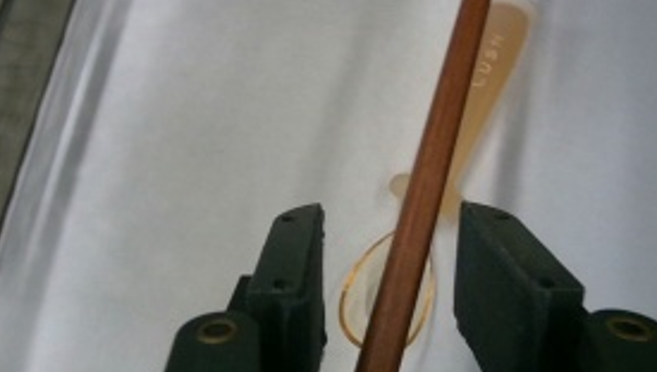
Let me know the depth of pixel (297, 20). I'd say 206 millimetres.
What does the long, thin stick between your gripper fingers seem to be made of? Wood, by the look of it.
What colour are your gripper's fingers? They are a dark, blackish green.
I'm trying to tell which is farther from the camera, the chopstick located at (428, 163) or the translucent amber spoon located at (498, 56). The translucent amber spoon lies farther out.
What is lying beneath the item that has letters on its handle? A pale, cloth-like sheet is beneath it.
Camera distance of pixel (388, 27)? Its depth is about 199 millimetres.
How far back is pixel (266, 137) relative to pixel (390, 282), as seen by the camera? Just about 98 millimetres.
